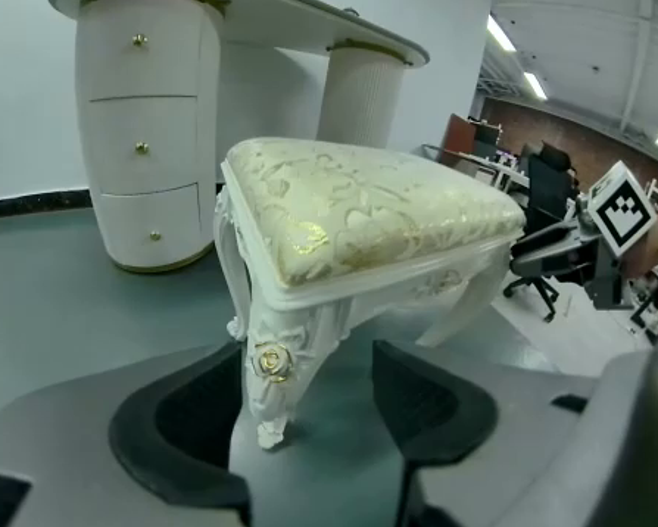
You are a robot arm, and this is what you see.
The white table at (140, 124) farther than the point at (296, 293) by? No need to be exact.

The white table at (140, 124) is 21 cm farther back.

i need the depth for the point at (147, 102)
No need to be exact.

Approximately 33 cm.

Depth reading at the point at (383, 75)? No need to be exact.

Depth: 63 cm.

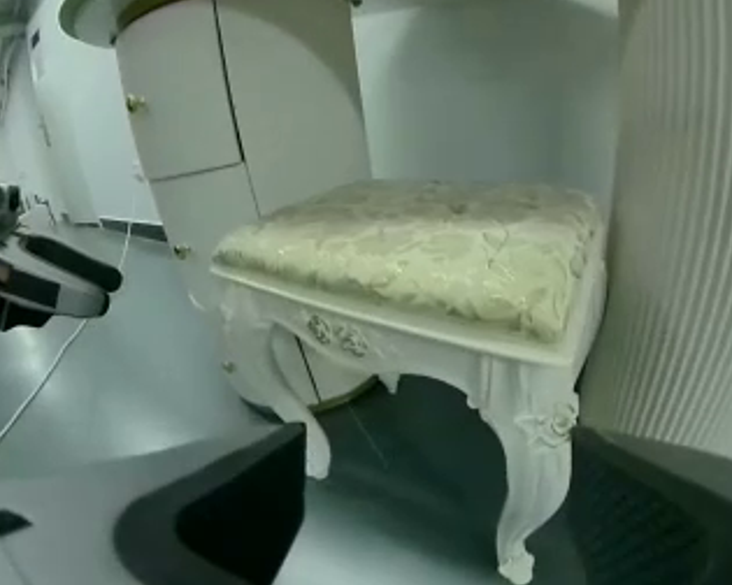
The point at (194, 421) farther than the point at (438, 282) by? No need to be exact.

The point at (194, 421) is 55 cm farther back.

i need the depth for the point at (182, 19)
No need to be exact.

Approximately 36 cm.

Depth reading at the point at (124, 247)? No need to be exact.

Depth: 219 cm.

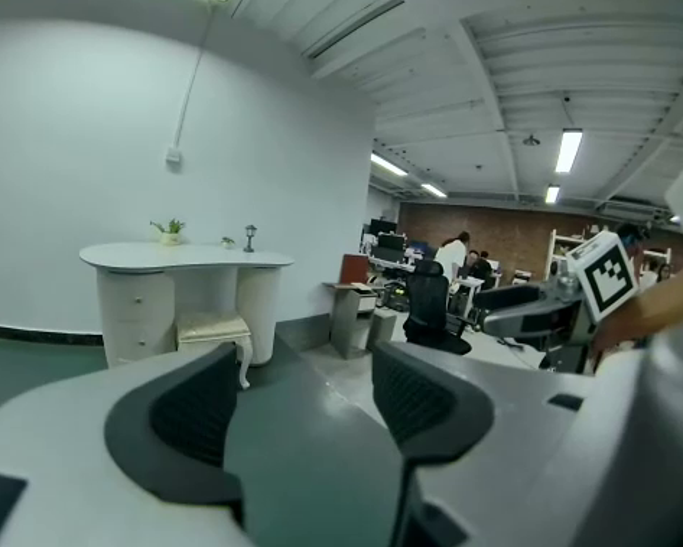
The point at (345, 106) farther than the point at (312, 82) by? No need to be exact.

The point at (345, 106) is 35 cm farther back.

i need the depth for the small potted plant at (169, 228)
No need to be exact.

Approximately 116 cm.

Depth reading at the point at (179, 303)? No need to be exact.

Depth: 137 cm.

